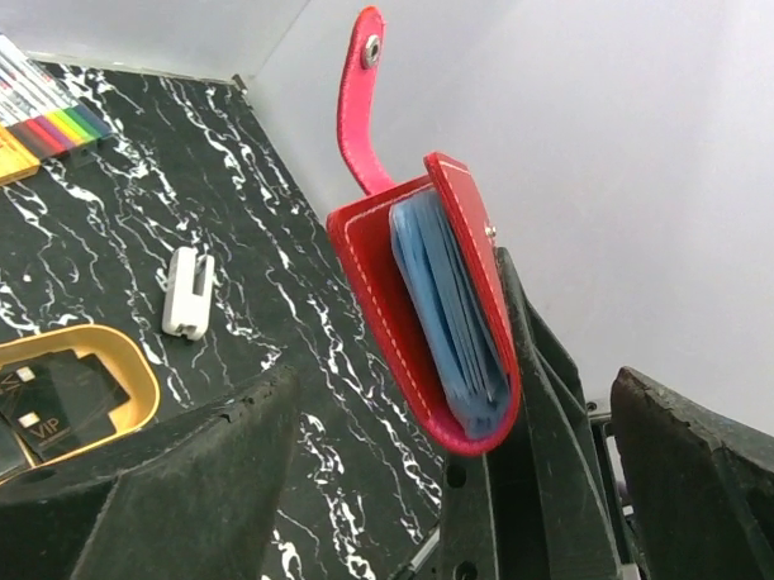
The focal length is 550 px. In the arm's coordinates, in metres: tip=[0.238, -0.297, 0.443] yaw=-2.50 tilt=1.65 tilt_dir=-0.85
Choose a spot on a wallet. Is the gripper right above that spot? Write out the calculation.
Wallet: pixel (411, 234)
Spot straight below the gripper: (453, 374)
Offset right in the image ≈ -0.033 m
Offset up in the image ≈ 0.016 m
Image right, in the arm's axes = (cos(yaw), sin(yaw)) = (cos(-2.50), sin(-2.50)) = (-0.801, -0.598)
Image up, in the arm's axes = (-sin(yaw), cos(yaw)) = (0.598, -0.801)
Move = offset right × image right + offset up × image up = -0.033 × (-0.801, -0.598) + 0.016 × (0.598, -0.801) = (0.036, 0.007) m
Target = tip + move = (0.238, -0.297) + (0.036, 0.007) = (0.274, -0.290) m
Distance to move = √(0.036² + 0.007²) = 0.037 m
Lined up (within 0.02 m)? 0.037 ≥ 0.02, so no
